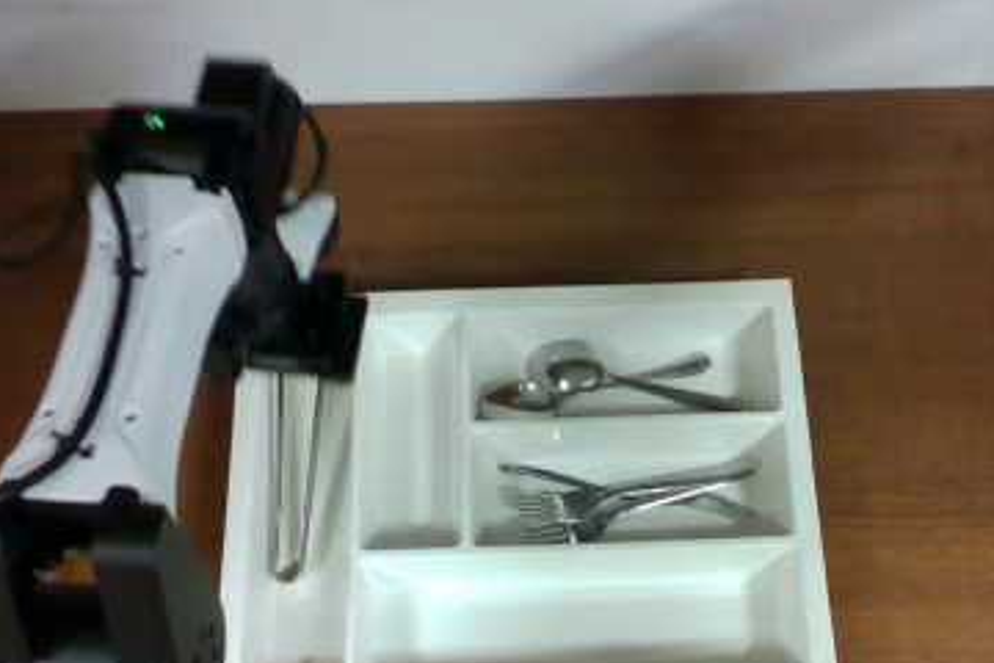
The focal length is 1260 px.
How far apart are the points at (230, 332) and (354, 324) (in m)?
0.083
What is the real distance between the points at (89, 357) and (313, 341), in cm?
24.3
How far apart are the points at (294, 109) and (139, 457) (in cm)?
29.9
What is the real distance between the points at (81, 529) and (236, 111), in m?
0.227
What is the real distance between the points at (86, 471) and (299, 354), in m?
0.274
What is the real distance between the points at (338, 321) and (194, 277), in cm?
20.7
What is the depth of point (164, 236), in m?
0.582
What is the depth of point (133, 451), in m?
0.521
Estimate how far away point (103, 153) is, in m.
0.608
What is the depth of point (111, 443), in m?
0.523
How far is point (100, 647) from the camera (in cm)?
53.8
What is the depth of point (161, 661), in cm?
52.7
